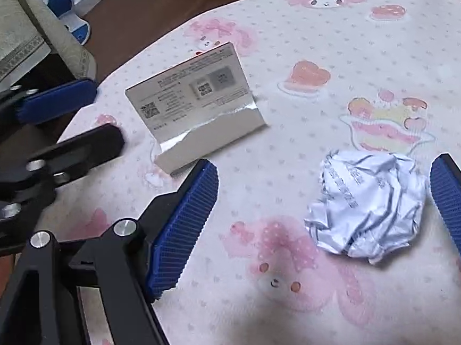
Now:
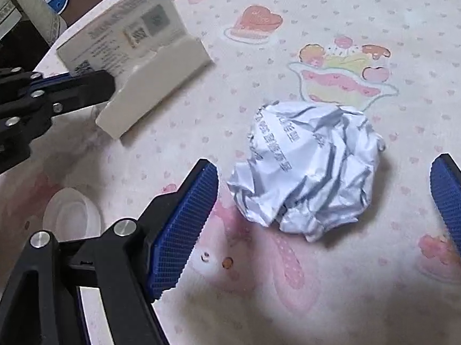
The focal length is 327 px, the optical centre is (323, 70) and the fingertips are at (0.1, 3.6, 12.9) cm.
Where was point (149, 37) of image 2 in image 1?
[213, 92]
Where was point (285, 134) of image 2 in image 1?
[353, 179]
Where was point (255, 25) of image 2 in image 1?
[306, 79]
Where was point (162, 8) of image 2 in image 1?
[230, 69]
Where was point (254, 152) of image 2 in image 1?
[326, 194]
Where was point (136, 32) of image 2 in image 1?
[202, 86]
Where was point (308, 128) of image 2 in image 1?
[370, 173]
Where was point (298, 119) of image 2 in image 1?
[360, 166]
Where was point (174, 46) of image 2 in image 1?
[238, 101]
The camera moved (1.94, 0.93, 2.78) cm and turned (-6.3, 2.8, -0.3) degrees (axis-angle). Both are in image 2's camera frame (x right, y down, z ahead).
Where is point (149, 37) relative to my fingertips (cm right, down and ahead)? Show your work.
Match in image 1: (213, 92)
Lens distortion: too large to triangulate
Depth by eye: about 16.8 cm
Right of the camera: about -10.0 cm
Down from the camera: about -1.9 cm
From the fingertips = (right, down, depth) - fingertips = (-10.0, -1.9, 16.8) - (0.1, 3.6, 12.9) = (-10.1, -5.5, 3.9) cm
Would the fingertips close on that exact spot? no
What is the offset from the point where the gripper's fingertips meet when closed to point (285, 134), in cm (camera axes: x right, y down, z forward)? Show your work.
Match in image 1: (353, 179)
Lens distortion: small
Without the rotation = (353, 179) rotated by (6.3, -2.8, 0.3) degrees = (336, 140)
Parallax in x = 336 - 285 = 51 px
Pixels from centre = 336 - 323 = 13 px
Depth = (focal length * move right - pixels from centre * move ahead) / parallax = (327 * 1.94 - 13 * 2.78) / 51 = (634.38 - 36.14) / 51 = 598.24 / 51 = 11.7 cm
Right of the camera = (x - centre x) * depth / focal length = (285 - 323) * 11.7 / 327 = -1.4 cm
Down from the camera = (y - centre y) * depth / focal length = (134 - 70) * 11.7 / 327 = 2.3 cm
From the fingertips = (right, down, depth) - fingertips = (-1.4, 2.3, 11.7) - (0.1, 3.6, 12.9) = (-1.5, -1.3, -1.2) cm
Would the fingertips close on that exact spot? maybe
